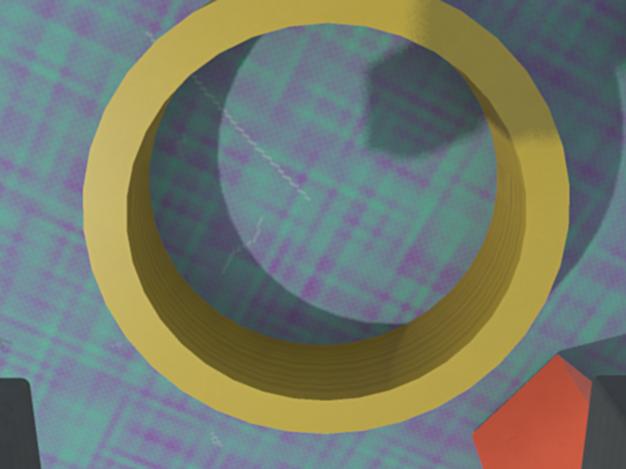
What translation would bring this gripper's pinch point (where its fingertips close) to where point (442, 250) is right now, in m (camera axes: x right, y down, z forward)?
(0.029, -0.022, 0.081)

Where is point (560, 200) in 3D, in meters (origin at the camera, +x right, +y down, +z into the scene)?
(0.047, -0.006, 0.148)

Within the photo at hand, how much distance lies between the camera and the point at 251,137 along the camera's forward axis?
0.168 meters

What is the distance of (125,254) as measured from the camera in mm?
151

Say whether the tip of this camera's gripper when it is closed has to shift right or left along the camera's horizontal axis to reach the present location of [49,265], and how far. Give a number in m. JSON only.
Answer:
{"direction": "left", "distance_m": 0.059}

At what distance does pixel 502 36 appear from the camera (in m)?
0.161

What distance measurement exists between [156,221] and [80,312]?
0.029m

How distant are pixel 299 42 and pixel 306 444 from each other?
98 mm

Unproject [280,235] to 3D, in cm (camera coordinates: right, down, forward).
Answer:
(-0.7, 0.0, 17.6)

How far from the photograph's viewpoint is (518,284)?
0.507ft

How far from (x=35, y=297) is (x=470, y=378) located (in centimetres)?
9.9

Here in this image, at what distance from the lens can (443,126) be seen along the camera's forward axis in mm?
168

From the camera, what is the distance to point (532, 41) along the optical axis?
162 millimetres

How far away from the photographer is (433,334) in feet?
0.565

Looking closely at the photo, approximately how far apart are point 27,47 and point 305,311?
83 millimetres

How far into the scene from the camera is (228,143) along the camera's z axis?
16.8 centimetres

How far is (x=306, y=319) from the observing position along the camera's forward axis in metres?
0.183

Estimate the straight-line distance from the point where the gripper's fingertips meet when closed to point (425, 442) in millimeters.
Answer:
106

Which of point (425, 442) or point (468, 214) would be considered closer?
point (468, 214)

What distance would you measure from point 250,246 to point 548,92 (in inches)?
2.84

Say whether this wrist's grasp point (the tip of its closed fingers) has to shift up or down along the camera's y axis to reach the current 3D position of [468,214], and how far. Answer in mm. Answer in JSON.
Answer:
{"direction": "up", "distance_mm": 30}

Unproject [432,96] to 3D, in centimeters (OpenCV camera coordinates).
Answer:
(2.5, -2.9, 16.5)

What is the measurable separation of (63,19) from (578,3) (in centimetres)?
10.4
